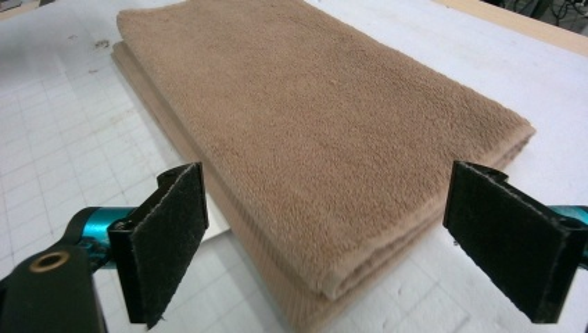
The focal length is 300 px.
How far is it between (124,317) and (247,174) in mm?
100

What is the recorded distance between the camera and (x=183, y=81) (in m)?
0.240

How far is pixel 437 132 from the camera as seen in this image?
19.1 cm

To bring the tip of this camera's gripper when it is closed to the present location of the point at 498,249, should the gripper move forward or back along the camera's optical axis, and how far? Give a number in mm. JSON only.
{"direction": "back", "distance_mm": 34}

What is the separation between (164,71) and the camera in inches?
9.79

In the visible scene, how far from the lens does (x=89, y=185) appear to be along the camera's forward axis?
0.716 ft

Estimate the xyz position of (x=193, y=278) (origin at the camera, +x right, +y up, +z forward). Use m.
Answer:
(-0.057, -0.063, 0.170)

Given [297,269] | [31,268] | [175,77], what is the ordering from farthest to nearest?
[175,77], [297,269], [31,268]

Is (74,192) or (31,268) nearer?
(31,268)

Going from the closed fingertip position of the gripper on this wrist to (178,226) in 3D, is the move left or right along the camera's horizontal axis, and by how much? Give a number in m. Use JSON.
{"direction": "left", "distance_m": 0.040}

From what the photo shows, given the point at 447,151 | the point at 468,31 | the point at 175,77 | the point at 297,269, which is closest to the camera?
the point at 297,269

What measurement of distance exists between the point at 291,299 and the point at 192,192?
0.085 meters

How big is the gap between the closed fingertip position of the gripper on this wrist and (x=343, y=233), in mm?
48

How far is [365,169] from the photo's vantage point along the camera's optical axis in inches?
7.03

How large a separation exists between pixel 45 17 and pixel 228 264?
457 millimetres

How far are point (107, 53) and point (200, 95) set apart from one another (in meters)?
0.187

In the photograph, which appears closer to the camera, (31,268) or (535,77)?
(31,268)

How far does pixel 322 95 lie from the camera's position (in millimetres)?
225

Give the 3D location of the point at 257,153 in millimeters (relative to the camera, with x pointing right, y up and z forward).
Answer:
(-22, 8, 187)

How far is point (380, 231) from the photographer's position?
149 mm

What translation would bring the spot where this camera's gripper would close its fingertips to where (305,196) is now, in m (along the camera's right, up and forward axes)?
(-0.002, -0.010, 0.054)

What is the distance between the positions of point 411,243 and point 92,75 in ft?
1.103

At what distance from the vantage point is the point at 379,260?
0.500 feet

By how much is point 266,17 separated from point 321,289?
26.5 centimetres

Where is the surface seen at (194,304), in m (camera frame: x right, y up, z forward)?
(-0.053, -0.074, 0.161)

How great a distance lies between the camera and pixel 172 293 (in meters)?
0.078

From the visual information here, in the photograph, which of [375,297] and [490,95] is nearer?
[375,297]
